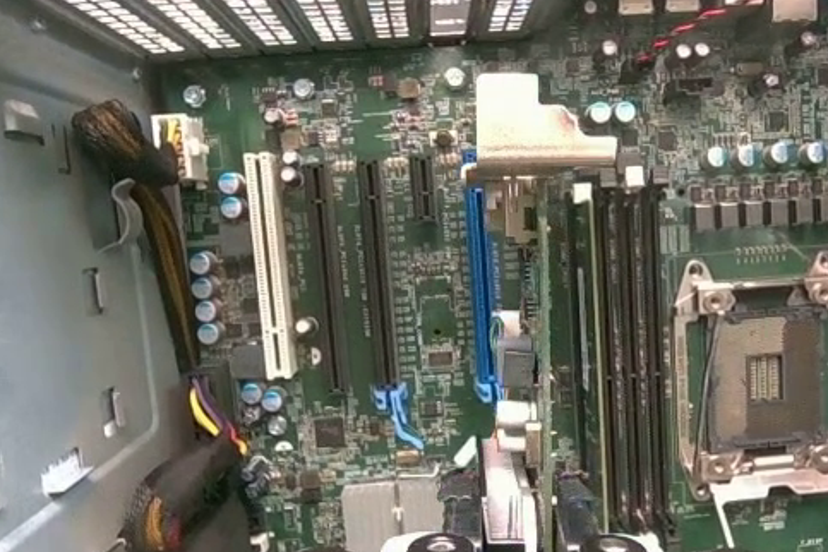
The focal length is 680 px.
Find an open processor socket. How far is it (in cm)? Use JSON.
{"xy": [763, 378], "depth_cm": 28.2}
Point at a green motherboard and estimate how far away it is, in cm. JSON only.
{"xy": [408, 307], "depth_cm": 27.1}
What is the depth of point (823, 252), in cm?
27.8
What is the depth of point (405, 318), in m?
0.272
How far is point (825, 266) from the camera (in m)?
0.279
